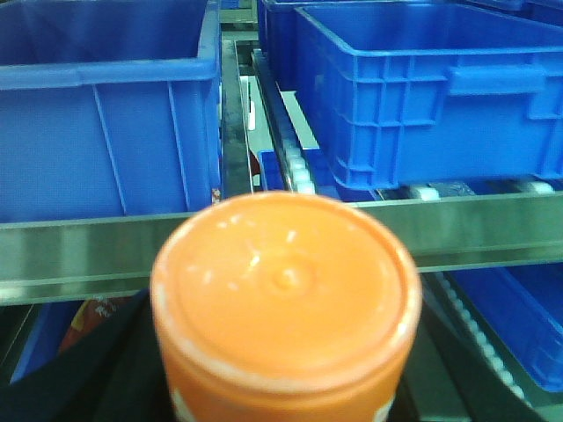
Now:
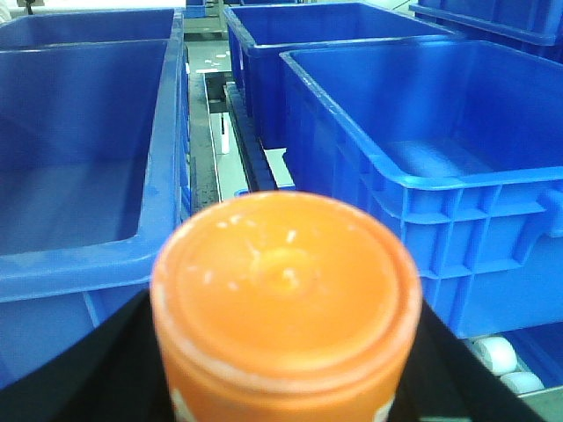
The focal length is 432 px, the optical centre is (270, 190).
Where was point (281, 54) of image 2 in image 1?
[295, 8]
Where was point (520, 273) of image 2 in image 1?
[437, 131]
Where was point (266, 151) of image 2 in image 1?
[282, 93]
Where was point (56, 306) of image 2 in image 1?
[152, 92]
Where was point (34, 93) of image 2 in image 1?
[109, 33]
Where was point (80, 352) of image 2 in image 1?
on the gripper
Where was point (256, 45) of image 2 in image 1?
[276, 2]
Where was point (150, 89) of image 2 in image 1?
[194, 33]
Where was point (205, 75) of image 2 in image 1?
[236, 42]
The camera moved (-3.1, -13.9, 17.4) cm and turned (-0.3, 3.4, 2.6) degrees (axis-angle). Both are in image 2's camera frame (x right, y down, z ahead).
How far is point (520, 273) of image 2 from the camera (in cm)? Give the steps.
Same point in image 1: (437, 131)
Lens distortion: small
Without the rotation = (437, 131) rotated by (0.3, -3.4, -2.6) degrees = (405, 123)
Disparity in y = 123 − 273 = -150 px
Pixels from centre = 123 − 190 = -67 px
Depth = (focal length × move down − pixels from centre × move ahead) ÷ disparity = (432 × (-13.9) − (-67) × 17.4) ÷ (-150) = (-6004.8 − (-1165.8)) ÷ (-150) = -4839 ÷ (-150) = 32.3 cm
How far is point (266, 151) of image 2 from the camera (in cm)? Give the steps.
Same point in image 1: (282, 93)
Lens distortion: small
Without the rotation = (282, 93) rotated by (0.3, -3.4, -2.6) degrees = (252, 91)
Disparity in y = 91 − 151 = -60 px
Pixels from centre = 91 − 190 = -99 px
Depth = (focal length × move down − pixels from centre × move ahead) ÷ disparity = (432 × (-13.9) − (-99) × 17.4) ÷ (-60) = (-6004.8 − (-1722.6)) ÷ (-60) = -4282.2 ÷ (-60) = 71.4 cm
